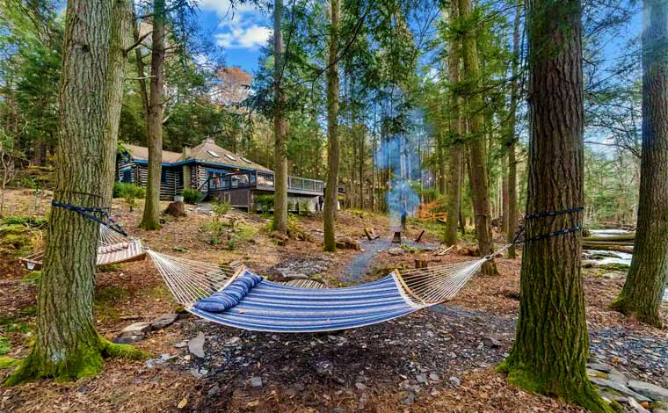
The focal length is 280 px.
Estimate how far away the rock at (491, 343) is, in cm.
220.8
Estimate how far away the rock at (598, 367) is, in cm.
189.4
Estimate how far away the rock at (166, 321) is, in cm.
239.5
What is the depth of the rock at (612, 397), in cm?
156.4
